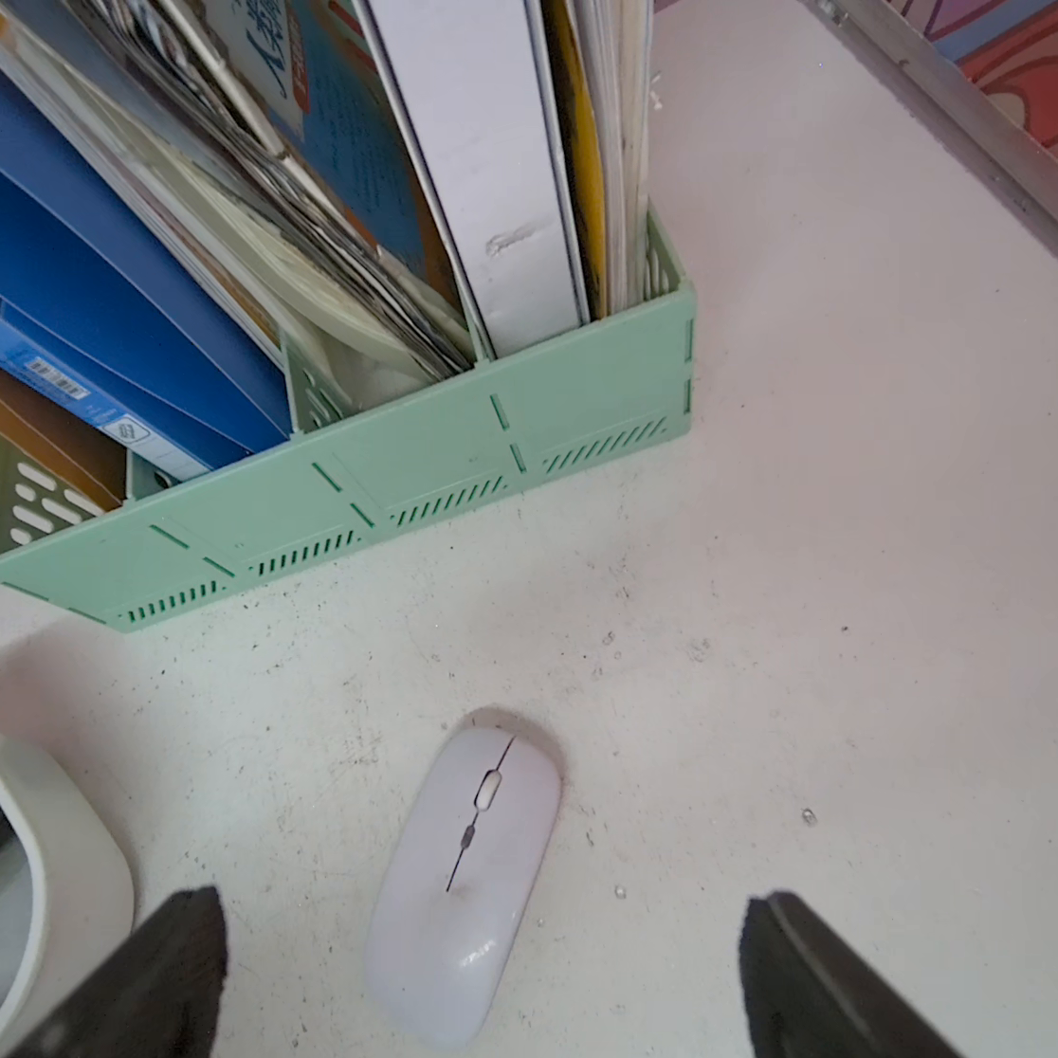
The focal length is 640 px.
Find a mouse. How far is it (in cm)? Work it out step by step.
Position in the image: (459, 883)
Edge pixels: (391, 859), (524, 907)
Size in the image = √((524 − 391)² + (907 − 859)²) = 141 px
Physical size ≈ 5.7 cm
Distance = focal length × physical size / size in the image = 640 × 5.7 / 141 = 25.9 cm
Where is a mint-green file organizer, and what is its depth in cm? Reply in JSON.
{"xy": [554, 409], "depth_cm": 27.6}
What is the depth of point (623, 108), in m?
0.208
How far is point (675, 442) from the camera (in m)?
0.317
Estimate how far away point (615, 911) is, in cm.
25.5
